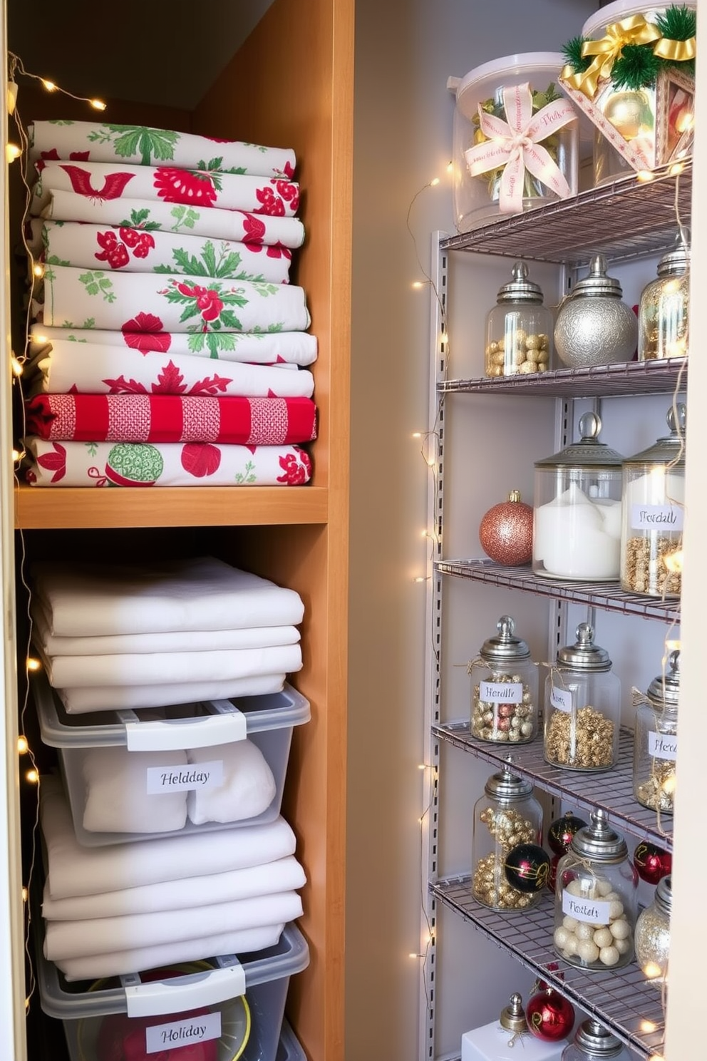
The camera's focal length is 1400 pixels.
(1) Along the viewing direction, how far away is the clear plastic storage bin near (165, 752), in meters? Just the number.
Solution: 1.731
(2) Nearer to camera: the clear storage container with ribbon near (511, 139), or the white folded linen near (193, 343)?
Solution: white folded linen
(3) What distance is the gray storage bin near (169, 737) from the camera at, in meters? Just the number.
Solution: 1.650
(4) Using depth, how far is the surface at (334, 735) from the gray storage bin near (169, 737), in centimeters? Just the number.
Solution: 22.0
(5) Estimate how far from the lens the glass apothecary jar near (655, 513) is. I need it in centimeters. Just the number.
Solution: 186.2
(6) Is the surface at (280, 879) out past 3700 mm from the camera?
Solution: No.
